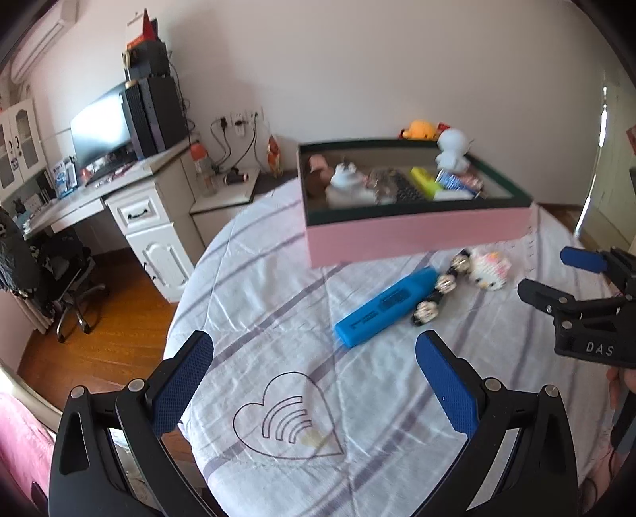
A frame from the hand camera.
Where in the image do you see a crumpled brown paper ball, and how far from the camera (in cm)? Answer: Can't see any crumpled brown paper ball.
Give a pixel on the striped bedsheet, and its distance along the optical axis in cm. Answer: [278, 286], 21.5 cm
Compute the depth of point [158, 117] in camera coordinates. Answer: Around 75.6 cm.
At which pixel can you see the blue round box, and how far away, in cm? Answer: No blue round box in this image.
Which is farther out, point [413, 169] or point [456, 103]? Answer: Point [456, 103].
